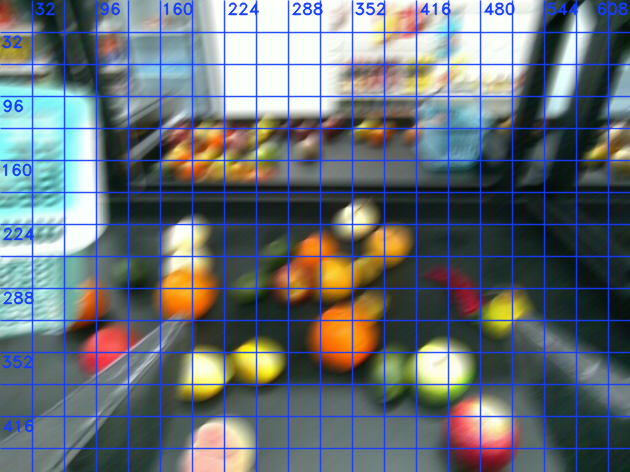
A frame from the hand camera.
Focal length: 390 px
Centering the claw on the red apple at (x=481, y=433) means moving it 7.3 inches to the right and 13.8 inches down.
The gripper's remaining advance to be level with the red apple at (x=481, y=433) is 8.0 inches.
